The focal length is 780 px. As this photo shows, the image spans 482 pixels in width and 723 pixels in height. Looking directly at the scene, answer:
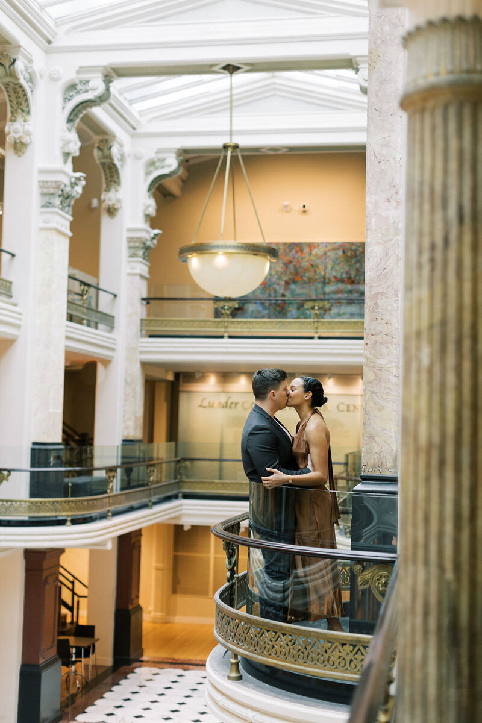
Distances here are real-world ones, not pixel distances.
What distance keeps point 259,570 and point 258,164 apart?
49.7 ft

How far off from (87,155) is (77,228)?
2148 mm

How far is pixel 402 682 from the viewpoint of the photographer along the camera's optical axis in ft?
6.13

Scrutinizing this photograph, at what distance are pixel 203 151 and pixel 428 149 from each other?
14.3m

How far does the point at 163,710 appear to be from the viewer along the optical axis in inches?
472

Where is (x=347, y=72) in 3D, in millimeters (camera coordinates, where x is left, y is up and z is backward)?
(-1898, 5126, -13844)

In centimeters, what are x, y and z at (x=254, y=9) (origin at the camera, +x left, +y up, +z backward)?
(-20, 513, -1138)

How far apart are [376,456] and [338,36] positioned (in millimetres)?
8075

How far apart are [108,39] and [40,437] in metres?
6.03

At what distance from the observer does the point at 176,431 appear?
64.1 ft

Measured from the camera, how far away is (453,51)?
1848 mm

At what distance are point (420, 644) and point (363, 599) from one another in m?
2.50

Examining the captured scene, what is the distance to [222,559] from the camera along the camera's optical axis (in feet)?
61.4

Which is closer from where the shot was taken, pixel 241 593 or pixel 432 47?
pixel 432 47

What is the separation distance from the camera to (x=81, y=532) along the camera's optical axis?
35.3 ft

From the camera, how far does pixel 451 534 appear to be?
179 centimetres

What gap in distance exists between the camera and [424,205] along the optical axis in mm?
1829

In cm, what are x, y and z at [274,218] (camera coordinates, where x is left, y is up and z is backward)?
(-79, 338, -1841)

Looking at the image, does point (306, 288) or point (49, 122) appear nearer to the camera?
point (49, 122)

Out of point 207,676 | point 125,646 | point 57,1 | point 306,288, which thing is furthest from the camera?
point 306,288

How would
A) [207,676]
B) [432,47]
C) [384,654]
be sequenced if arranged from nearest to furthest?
[432,47]
[384,654]
[207,676]

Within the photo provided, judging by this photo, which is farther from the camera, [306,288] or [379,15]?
[306,288]

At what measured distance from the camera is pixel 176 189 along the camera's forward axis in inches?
735
